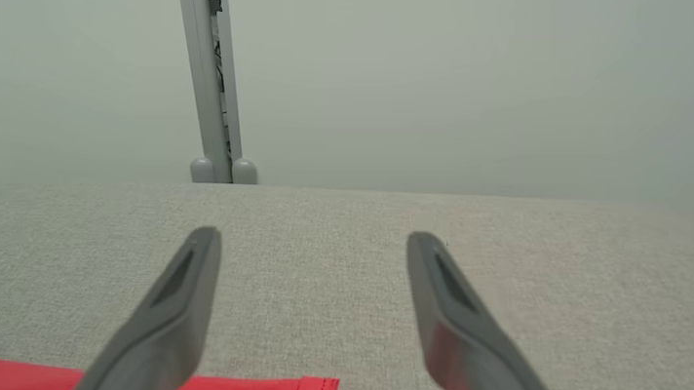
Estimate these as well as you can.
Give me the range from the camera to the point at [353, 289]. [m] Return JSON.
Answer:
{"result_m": 0.318}
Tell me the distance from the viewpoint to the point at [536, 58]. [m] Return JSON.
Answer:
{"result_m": 0.653}
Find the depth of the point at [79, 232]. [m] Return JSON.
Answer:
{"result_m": 0.367}
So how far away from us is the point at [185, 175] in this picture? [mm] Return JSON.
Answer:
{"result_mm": 785}
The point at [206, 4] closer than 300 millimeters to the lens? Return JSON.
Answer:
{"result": false}
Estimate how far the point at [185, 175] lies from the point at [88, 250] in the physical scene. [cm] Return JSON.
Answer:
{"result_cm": 45.4}
